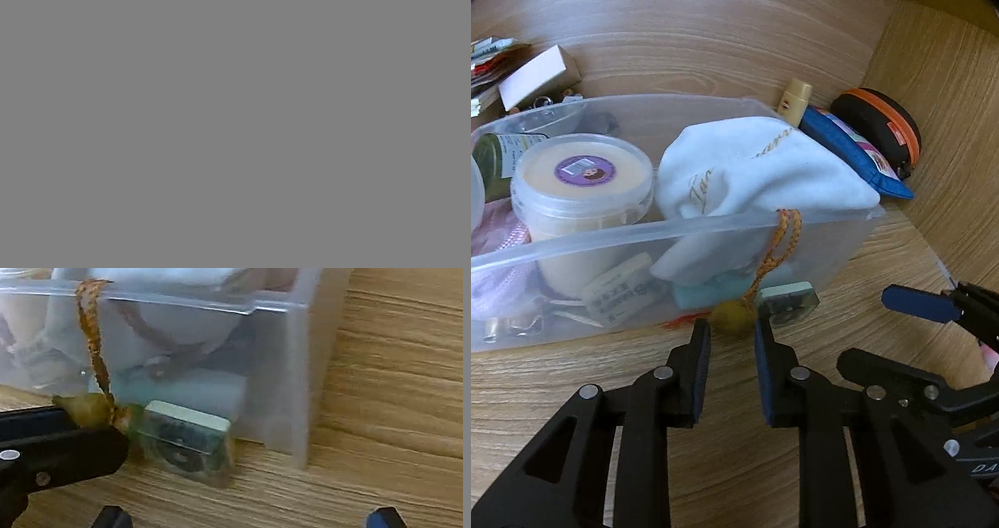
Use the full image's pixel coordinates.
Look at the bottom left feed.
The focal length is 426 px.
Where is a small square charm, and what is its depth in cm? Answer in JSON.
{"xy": [189, 445], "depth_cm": 14.9}
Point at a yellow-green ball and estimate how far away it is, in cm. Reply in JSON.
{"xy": [85, 410], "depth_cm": 15.4}
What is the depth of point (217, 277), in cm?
10.1
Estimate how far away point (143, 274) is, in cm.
11.3
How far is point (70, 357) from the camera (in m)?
0.161
